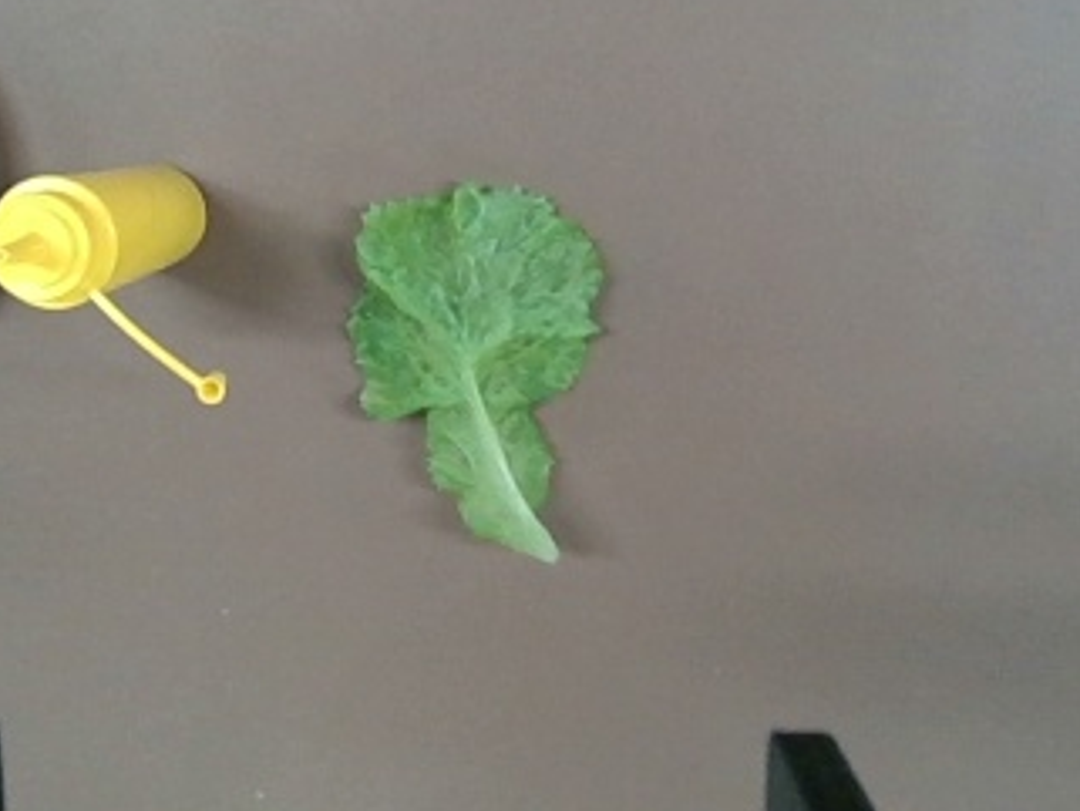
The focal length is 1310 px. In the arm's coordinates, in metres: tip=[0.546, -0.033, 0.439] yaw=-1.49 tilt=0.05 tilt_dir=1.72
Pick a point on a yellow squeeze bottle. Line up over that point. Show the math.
Yellow squeeze bottle: at (65, 240)
Where the gripper would land: (495, 308)
Gap right in the picture ≈ -0.149 m
Gap up in the picture ≈ 0.042 m
Picture right, in the arm's axes = (cos(yaw), sin(yaw)) = (cos(-1.49), sin(-1.49)) = (0.081, -0.997)
Picture up, in the arm's axes = (-sin(yaw), cos(yaw)) = (0.997, 0.081)
Move = gap right × picture right + gap up × picture up = -0.149 × (0.081, -0.997) + 0.042 × (0.997, 0.081) = (0.030, 0.152) m
Goal = tip + move = (0.546, -0.033) + (0.030, 0.152) = (0.576, 0.119) m
Length of the move = √(0.030² + 0.152²) = 0.155 m
Lined up before the move (within 0.02 m)? 0.155 ≥ 0.02, so no
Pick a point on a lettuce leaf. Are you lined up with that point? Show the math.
Lettuce leaf: at (469, 324)
Where the gripper would land: (495, 308)
Gap right in the picture ≈ -0.012 m
Gap up in the picture ≈ -0.007 m
Picture right, in the arm's axes = (cos(yaw), sin(yaw)) = (cos(-1.49), sin(-1.49)) = (0.081, -0.997)
Picture up, in the arm's axes = (-sin(yaw), cos(yaw)) = (0.997, 0.081)
Move = gap right × picture right + gap up × picture up = -0.012 × (0.081, -0.997) + (-0.007) × (0.997, 0.081) = (-0.008, 0.011) m
Goal = tip + move = (0.546, -0.033) + (-0.008, 0.011) = (0.538, -0.022) m
Length of the move = √((-0.008)² + 0.011²) = 0.014 m
Lined up (within 0.02 m)? 0.014 < 0.02, so yes
